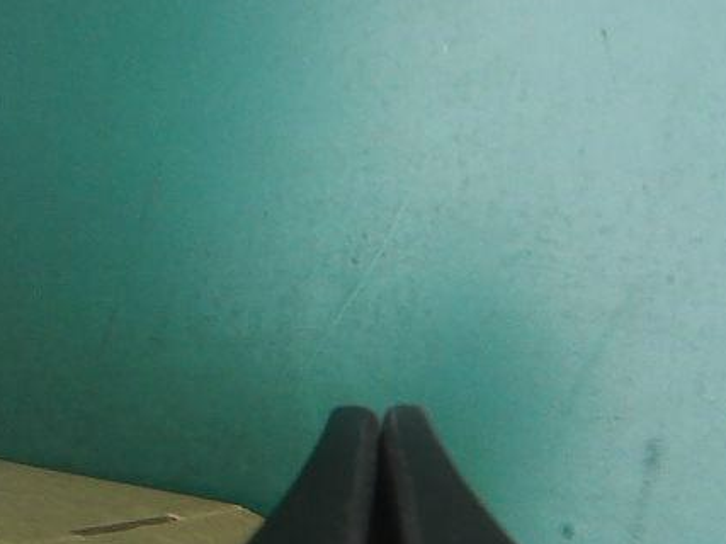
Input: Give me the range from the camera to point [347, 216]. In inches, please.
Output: 11.9 in
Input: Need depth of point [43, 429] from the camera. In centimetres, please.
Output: 31.3 cm
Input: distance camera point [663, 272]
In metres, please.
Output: 0.283 m
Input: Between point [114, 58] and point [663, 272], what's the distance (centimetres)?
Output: 21.3 cm
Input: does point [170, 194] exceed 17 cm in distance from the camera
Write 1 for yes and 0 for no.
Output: 1
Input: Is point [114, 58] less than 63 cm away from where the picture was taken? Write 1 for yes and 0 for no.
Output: 1
